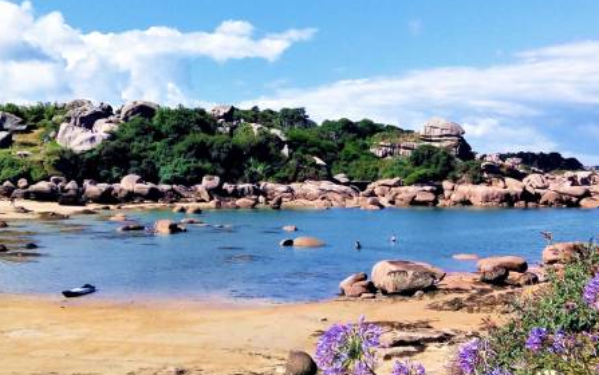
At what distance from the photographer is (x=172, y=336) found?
17315 mm

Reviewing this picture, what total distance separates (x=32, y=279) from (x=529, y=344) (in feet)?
91.9

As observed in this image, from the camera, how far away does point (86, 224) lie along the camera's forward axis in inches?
2118

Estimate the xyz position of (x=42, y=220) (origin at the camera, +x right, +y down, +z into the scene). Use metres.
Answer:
(-25.02, 3.20, 56.26)

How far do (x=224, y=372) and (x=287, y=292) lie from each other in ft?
42.5

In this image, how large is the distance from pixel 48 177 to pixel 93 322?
2485 inches

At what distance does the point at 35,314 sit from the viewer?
66.0 ft

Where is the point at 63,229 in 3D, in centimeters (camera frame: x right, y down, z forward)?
(-1986, 356, 4879)

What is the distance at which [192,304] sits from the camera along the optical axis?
23277 mm

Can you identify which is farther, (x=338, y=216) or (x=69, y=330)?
(x=338, y=216)

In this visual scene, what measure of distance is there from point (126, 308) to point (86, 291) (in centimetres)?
347

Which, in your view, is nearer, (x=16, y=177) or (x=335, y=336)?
(x=335, y=336)

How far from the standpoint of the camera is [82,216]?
2448 inches

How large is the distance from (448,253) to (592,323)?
3485 centimetres

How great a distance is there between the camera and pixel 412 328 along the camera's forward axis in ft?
57.9

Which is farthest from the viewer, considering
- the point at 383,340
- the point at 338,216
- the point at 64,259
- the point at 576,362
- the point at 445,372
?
the point at 338,216

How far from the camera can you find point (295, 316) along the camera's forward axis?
2035 cm

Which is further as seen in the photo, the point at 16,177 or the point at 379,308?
the point at 16,177

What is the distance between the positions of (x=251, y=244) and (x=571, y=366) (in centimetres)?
3923

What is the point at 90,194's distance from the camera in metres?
71.7

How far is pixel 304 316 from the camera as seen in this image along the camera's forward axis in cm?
2036

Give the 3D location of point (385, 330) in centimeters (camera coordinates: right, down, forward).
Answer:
(248, 416, 1726)

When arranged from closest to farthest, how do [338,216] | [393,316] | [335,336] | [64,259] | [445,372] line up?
[335,336]
[445,372]
[393,316]
[64,259]
[338,216]
